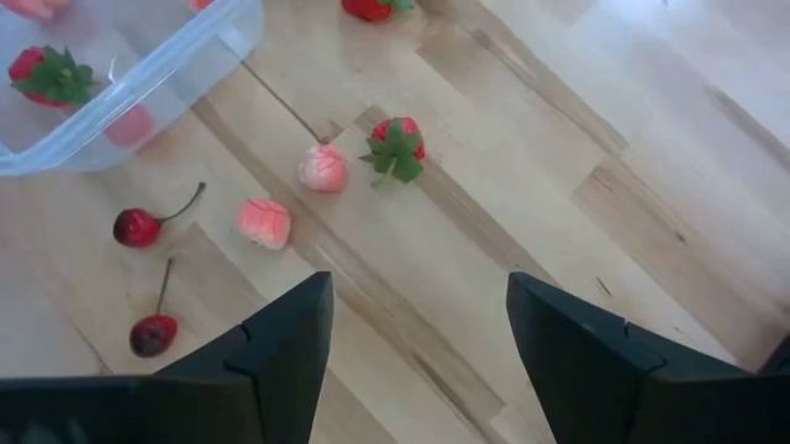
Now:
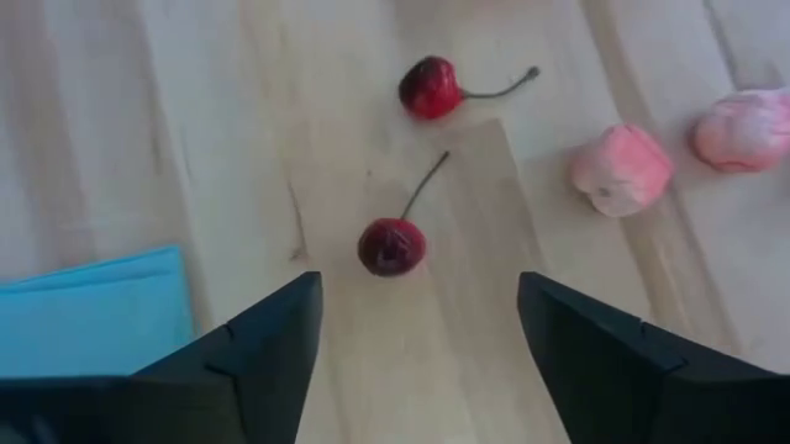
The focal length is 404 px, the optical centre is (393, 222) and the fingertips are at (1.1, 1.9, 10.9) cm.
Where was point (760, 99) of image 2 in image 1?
[311, 153]
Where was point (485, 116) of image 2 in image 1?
[187, 224]
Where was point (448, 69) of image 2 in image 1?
[140, 213]
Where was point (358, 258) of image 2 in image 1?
[132, 352]
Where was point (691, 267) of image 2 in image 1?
[343, 252]
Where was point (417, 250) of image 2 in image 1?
[170, 330]
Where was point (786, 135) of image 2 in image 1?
[328, 167]
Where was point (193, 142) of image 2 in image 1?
out of view
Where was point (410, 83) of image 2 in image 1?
[118, 232]
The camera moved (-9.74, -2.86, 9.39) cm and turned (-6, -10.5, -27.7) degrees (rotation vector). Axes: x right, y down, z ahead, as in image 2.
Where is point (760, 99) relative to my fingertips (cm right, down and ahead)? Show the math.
In image 1: (311, 153)
Lens distortion: small
Corrected for the turn = (311, 153) rotated by (6, 10.5, 27.7) degrees = (434, 98)
Parallax in x = 434 - 760 = -326 px
Pixels from centre = 434 - 393 = 41 px
Depth = (focal length × move right - pixels from centre × move ahead) / parallax = (404 × (-9.74) - 41 × 9.39) / (-326) = (-3934.96 - 384.99) / (-326) = -4319.95 / (-326) = 13.3 cm
Right of the camera ≈ 12.3 cm
Down from the camera ≈ -4.1 cm
Offset = (right, down, depth) - fingertips = (12.3, -4.1, 13.3) - (1.1, 1.9, 10.9) = (11.2, -6.0, 2.4) cm
Would closing now pinch that exact spot? no
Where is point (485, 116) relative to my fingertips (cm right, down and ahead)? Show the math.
In image 1: (187, 224)
Lens distortion: small
Corrected for the turn = (187, 224) rotated by (6, 10.5, 27.7) degrees = (299, 110)
Parallax in x = 299 - 485 = -186 px
Pixels from centre = 299 - 393 = -94 px
Depth = (focal length × move right - pixels from centre × move ahead) / parallax = (404 × (-9.74) - (-94) × 9.39) / (-186) = (-3934.96 - (-882.66)) / (-186) = -3052.3 / (-186) = 16.4 cm
Right of the camera = (x - centre x) × depth / focal length = (485 - 393) × 16.4 / 404 = 3.7 cm
Down from the camera = (y - centre y) × depth / focal length = (116 - 222) × 16.4 / 404 = -4.3 cm
Offset = (right, down, depth) - fingertips = (3.7, -4.3, 16.4) - (1.1, 1.9, 10.9) = (2.6, -6.2, 5.5) cm
Would closing now pinch that exact spot? no
